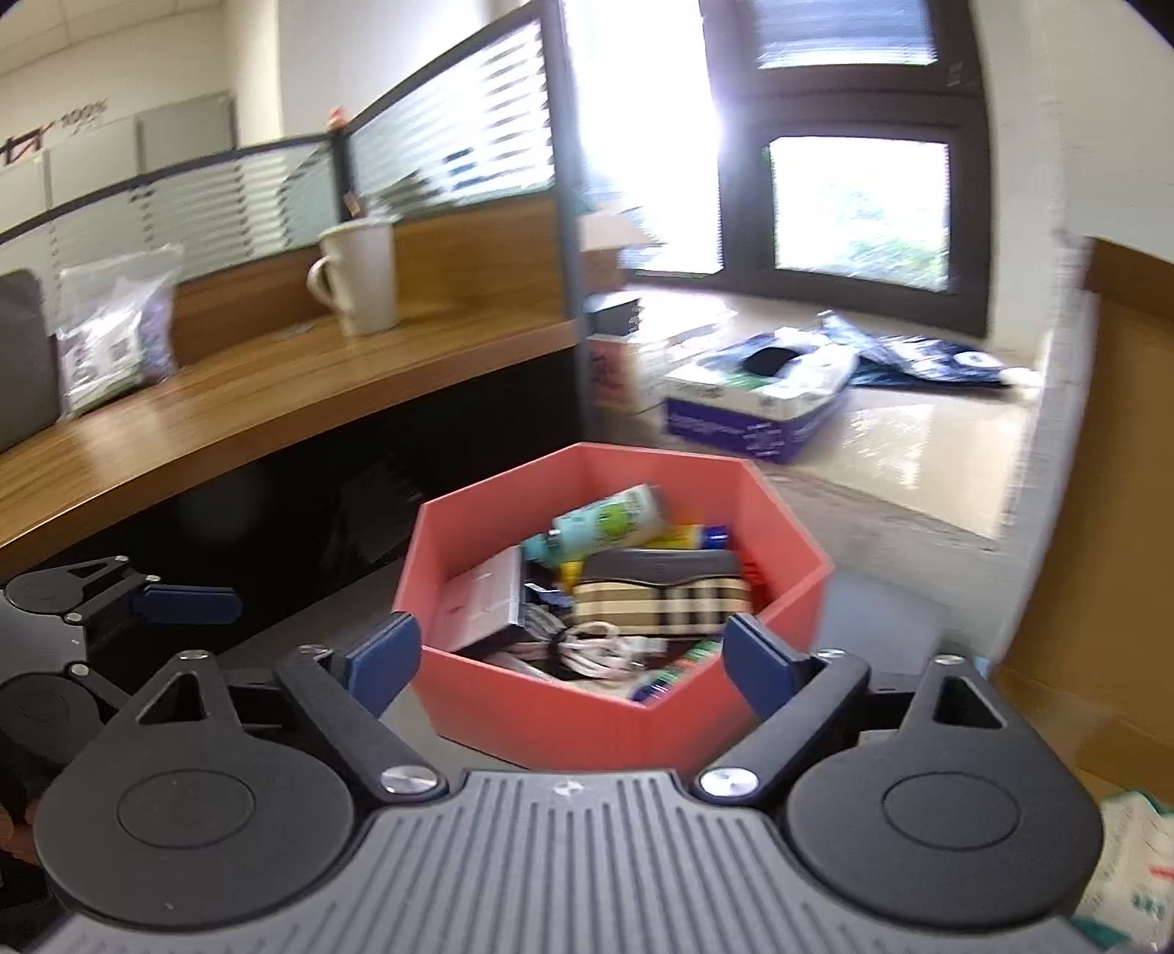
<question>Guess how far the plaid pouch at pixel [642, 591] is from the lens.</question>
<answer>12.9 inches</answer>
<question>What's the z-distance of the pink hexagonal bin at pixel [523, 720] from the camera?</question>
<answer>9.7 inches</answer>
